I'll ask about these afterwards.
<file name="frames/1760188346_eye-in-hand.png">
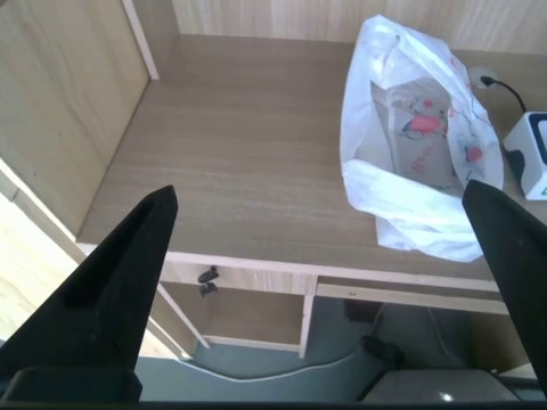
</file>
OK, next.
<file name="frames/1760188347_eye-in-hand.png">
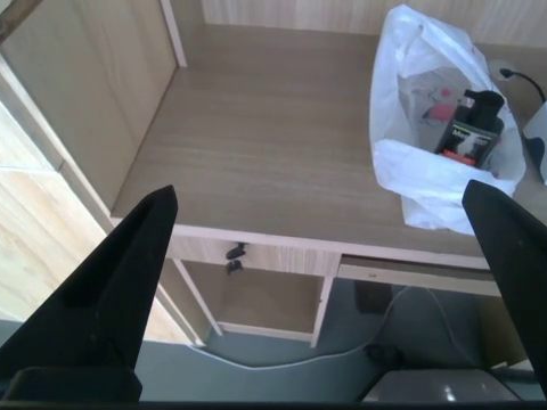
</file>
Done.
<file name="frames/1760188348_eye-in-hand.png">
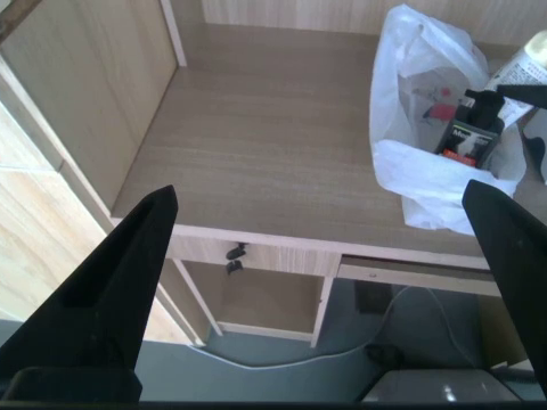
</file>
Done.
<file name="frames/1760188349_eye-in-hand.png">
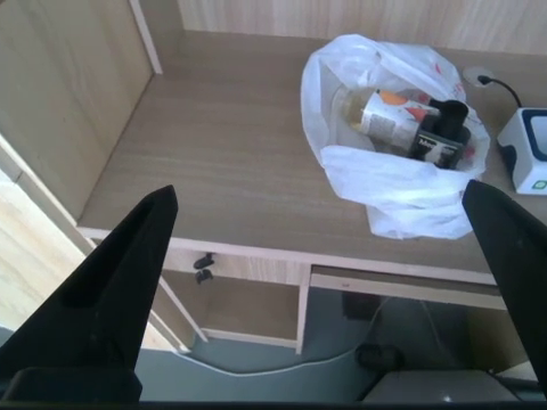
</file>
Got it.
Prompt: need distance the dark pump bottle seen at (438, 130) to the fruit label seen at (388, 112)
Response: 10.0 cm.

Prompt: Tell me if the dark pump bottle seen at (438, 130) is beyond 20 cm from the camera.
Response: Yep.

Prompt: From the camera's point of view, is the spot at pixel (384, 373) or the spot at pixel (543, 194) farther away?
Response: The spot at pixel (384, 373).

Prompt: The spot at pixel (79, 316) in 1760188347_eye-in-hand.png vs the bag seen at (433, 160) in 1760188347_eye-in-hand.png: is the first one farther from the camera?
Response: Nope.

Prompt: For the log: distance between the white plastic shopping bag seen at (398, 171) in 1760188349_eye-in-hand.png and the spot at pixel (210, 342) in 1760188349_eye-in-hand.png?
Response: 92.3 cm.

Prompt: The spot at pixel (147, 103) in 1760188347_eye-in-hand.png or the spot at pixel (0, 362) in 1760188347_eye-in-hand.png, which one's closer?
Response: The spot at pixel (0, 362) in 1760188347_eye-in-hand.png.

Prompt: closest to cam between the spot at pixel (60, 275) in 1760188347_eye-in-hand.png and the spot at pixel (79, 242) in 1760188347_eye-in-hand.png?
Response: The spot at pixel (79, 242) in 1760188347_eye-in-hand.png.

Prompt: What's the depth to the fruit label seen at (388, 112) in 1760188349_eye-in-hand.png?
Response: 54.6 cm.

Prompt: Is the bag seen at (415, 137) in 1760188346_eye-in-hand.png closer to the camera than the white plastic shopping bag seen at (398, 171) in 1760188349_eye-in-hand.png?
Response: Nope.

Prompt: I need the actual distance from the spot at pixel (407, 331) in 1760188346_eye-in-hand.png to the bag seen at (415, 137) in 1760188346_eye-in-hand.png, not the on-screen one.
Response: 74.2 cm.

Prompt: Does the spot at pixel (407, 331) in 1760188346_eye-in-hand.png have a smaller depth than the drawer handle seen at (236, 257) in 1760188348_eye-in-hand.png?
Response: Nope.

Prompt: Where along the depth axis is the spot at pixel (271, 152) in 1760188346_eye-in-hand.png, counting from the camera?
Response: 57.7 cm.

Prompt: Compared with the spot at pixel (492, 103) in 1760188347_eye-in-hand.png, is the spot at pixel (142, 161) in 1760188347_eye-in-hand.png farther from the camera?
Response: Yep.

